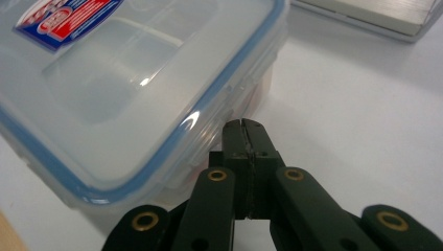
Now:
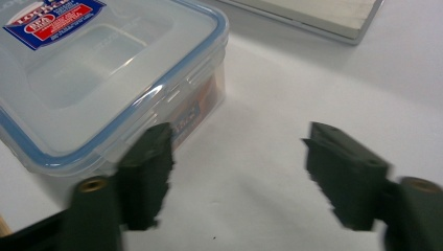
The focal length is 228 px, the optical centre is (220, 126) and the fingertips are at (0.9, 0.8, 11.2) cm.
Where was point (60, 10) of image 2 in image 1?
[76, 2]
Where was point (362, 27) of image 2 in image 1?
[425, 22]
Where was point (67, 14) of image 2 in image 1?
[85, 5]
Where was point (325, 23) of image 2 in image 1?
[377, 17]
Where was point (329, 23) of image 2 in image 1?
[383, 17]
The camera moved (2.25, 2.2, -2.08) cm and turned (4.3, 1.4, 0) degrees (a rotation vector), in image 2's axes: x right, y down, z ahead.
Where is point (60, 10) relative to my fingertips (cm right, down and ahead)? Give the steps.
In image 1: (76, 2)
Lens distortion: small
Without the rotation = (76, 2) rotated by (-4.3, -1.4, 0) degrees = (74, 22)
Disparity in x = 74 - 60 = 14 px
Pixels from centre = 74 - 220 = -146 px
Depth = (focal length * move right - pixels from centre * move ahead) / disparity = (228 * 2.25 - (-146) * (-2.08)) / 14 = (513 - 303.68) / 14 = 209.32 / 14 = 15.0 cm
Right of the camera = (x - centre x) * depth / focal length = (60 - 220) * 15.0 / 228 = -10.5 cm
Down from the camera = (y - centre y) * depth / focal length = (10 - 126) * 15.0 / 228 = -7.6 cm
From the fingertips = (right, down, depth) - fingertips = (-10.5, -7.6, 15.0) - (0.9, 0.8, 11.2) = (-11.4, -8.4, 3.8) cm
Between the fingers? no
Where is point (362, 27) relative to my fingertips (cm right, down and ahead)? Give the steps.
In image 1: (425, 22)
Lens distortion: small
Without the rotation = (425, 22) rotated by (-4.3, -1.4, 0) degrees = (409, 44)
Disparity in x = 409 - 362 = 47 px
Pixels from centre = 409 - 220 = 189 px
Depth = (focal length * move right - pixels from centre * move ahead) / disparity = (228 * 2.25 - 189 * (-2.08)) / 47 = (513 - (-393.12)) / 47 = 906.12 / 47 = 19.3 cm
Right of the camera = (x - centre x) * depth / focal length = (362 - 220) * 19.3 / 228 = 12.0 cm
Down from the camera = (y - centre y) * depth / focal length = (27 - 126) * 19.3 / 228 = -8.4 cm
From the fingertips = (right, down, depth) - fingertips = (12.0, -8.4, 19.3) - (0.9, 0.8, 11.2) = (11.1, -9.2, 8.1) cm
Between the fingers? no
